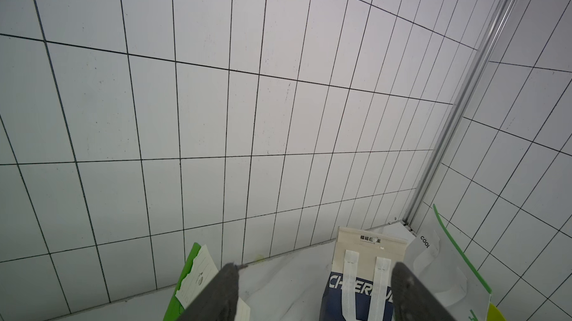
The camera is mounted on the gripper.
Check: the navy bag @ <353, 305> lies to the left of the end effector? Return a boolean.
False

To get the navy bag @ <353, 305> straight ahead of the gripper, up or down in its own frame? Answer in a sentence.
To aim directly at the navy bag @ <353, 305>, the end effector must shift, in its own frame, down.

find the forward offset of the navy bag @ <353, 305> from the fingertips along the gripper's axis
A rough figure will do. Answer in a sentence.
Ignoring sideways offset, the navy bag @ <353, 305> is ahead of the fingertips along the approach axis by 16cm.

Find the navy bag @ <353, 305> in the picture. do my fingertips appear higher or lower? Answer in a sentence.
In the picture, the fingertips appear higher than the navy bag @ <353, 305>.

